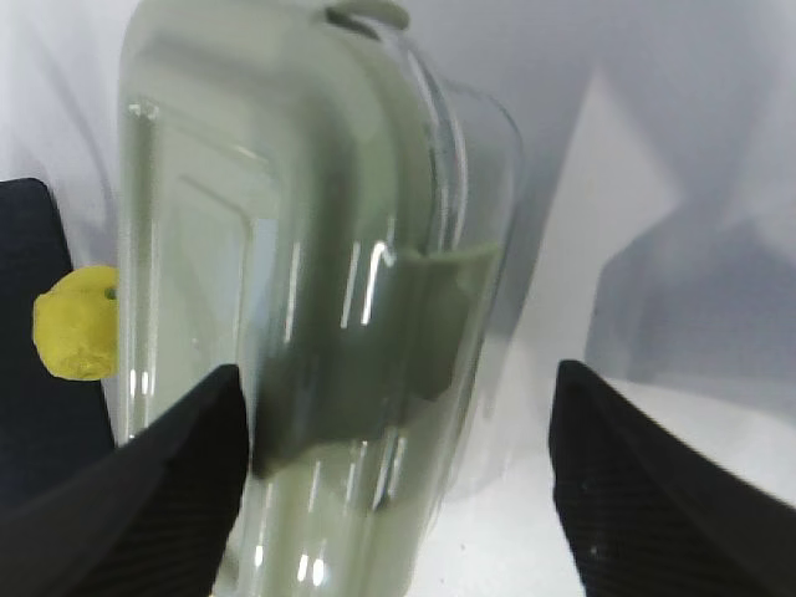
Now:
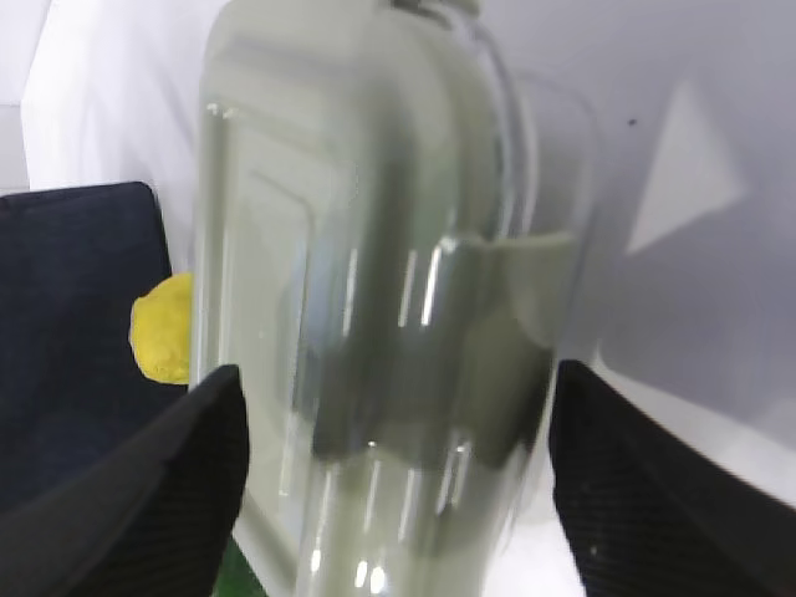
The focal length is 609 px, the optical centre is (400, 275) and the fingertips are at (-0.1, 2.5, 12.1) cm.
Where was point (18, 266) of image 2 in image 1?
out of view
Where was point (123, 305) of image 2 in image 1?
[23, 305]
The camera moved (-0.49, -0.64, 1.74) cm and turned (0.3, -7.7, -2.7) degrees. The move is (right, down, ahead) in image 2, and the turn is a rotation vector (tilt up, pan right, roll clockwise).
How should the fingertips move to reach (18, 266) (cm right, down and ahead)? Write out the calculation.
Same point in image 1: out of view, so can't triangulate
Depth by eye ≈ 30.7 cm
Right of the camera ≈ -19.1 cm
Down from the camera ≈ -0.5 cm
Offset = (right, down, depth) - fingertips = (-19.1, -0.5, 30.7) - (-0.1, 2.5, 12.1) = (-19.0, -3.0, 18.6) cm
Would closing now pinch that exact spot? no
